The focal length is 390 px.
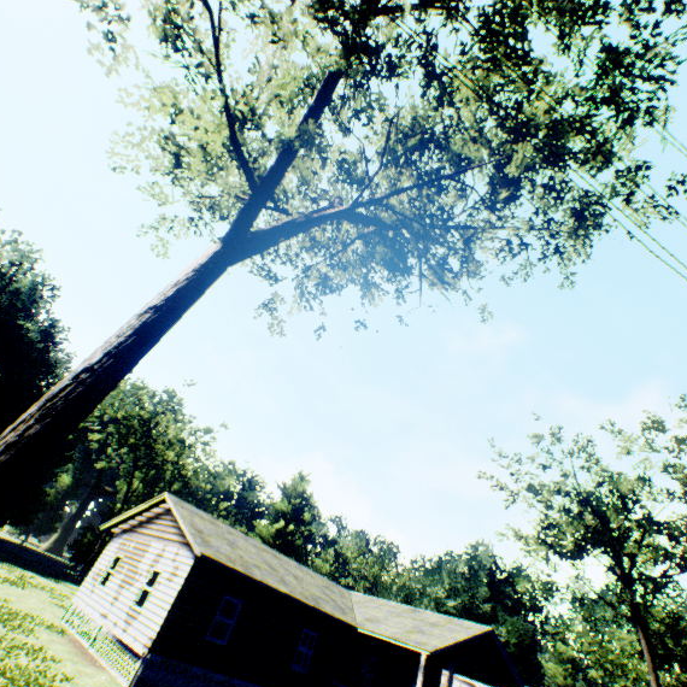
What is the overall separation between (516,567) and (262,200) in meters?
76.6

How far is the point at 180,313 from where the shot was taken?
650 centimetres

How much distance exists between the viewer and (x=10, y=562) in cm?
3743

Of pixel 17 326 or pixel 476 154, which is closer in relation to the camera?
pixel 476 154

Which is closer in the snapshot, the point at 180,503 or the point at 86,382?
the point at 86,382

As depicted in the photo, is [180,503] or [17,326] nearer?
[180,503]

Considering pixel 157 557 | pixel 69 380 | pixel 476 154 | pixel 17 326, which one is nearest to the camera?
pixel 69 380

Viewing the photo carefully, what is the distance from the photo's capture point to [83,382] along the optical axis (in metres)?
5.27

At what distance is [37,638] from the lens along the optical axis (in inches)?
606

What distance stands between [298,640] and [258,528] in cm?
4592

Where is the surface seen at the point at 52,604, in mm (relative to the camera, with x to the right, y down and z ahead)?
(-17938, 16102, 24139)

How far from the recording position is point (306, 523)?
63.7 meters

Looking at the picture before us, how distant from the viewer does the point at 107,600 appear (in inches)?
725

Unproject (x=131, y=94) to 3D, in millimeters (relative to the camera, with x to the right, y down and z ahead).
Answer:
(-4062, -4795, 7550)

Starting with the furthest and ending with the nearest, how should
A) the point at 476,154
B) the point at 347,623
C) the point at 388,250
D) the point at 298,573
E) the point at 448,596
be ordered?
the point at 448,596 > the point at 298,573 > the point at 347,623 > the point at 388,250 > the point at 476,154

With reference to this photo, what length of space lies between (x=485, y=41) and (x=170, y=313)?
5902mm

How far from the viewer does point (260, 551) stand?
70.6ft

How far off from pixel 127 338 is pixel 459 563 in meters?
73.0

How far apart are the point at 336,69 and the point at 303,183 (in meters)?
7.00

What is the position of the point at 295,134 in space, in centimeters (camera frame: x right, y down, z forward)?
(-95, -423, 784)

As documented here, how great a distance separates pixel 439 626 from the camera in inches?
802

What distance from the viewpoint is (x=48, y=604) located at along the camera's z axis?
77.6 ft

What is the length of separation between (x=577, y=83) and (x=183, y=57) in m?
9.11
